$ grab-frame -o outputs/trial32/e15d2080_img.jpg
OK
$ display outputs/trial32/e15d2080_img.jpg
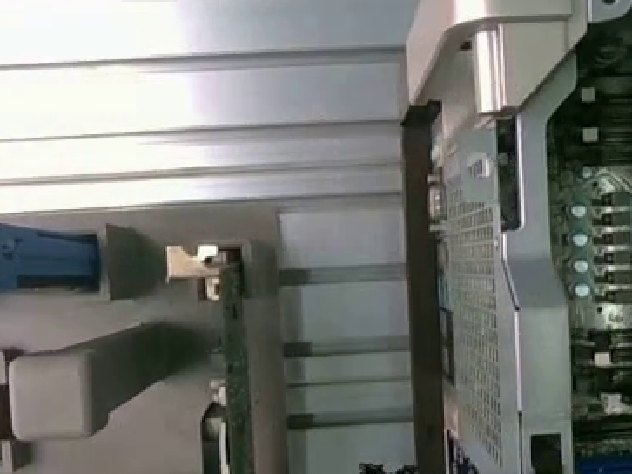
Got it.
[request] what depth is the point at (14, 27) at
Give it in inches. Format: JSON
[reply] {"result_in": 15.3}
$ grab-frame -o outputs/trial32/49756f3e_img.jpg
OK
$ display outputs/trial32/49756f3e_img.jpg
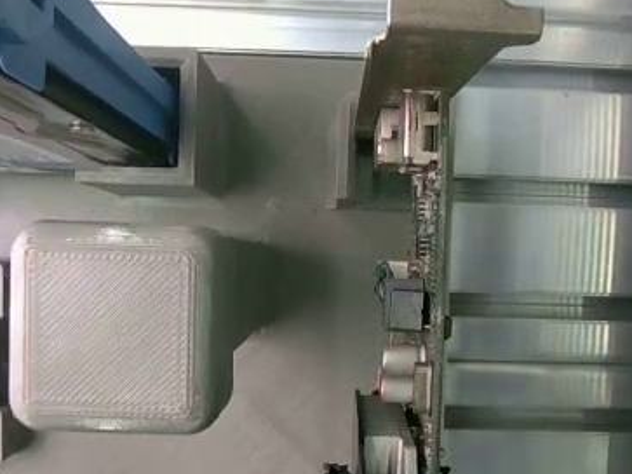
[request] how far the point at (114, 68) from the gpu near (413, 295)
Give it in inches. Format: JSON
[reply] {"result_in": 3.1}
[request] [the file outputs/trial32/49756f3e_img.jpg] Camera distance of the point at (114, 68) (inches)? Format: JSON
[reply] {"result_in": 5.9}
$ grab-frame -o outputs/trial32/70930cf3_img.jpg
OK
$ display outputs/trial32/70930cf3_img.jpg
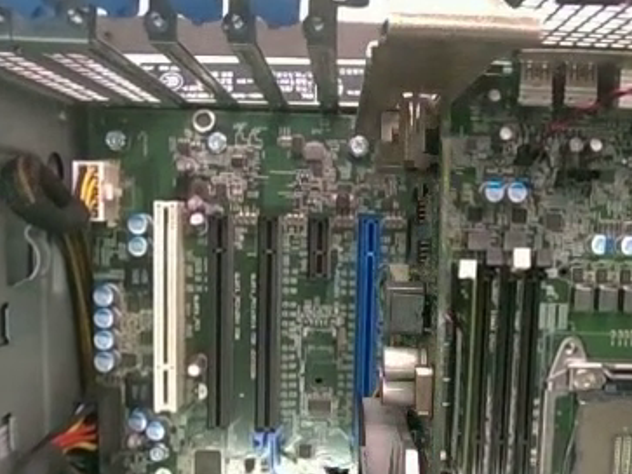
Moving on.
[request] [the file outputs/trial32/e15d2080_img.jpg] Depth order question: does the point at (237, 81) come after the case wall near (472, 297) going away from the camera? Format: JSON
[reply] {"result": true}
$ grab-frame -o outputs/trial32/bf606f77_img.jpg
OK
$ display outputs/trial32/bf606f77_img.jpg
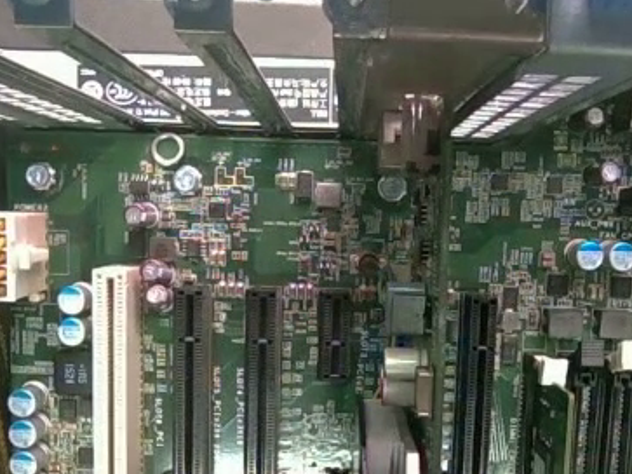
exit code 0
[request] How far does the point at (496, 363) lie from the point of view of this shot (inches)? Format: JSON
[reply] {"result_in": 7.7}
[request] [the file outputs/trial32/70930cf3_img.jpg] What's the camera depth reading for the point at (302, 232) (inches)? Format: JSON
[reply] {"result_in": 11.3}
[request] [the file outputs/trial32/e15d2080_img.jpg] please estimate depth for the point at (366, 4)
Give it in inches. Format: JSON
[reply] {"result_in": 15.1}
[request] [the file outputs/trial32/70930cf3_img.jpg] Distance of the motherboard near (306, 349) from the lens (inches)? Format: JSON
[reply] {"result_in": 11.4}
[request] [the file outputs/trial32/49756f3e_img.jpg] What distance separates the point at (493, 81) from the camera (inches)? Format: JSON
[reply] {"result_in": 9.3}
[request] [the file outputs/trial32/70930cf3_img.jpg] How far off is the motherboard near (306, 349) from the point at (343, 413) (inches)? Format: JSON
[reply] {"result_in": 1.3}
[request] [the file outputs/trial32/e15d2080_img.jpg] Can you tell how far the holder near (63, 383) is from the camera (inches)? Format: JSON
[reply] {"result_in": 9.2}
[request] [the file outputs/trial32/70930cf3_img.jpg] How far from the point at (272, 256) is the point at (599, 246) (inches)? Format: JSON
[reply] {"result_in": 5.3}
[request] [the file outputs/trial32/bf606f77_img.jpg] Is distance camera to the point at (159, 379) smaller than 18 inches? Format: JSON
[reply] {"result": true}
